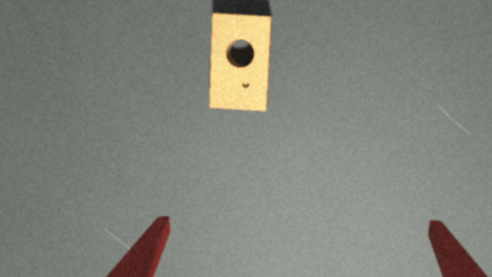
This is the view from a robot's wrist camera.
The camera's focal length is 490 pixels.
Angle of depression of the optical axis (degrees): 77 deg
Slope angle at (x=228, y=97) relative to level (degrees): 0 deg
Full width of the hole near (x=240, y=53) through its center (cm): 1.9 centimeters
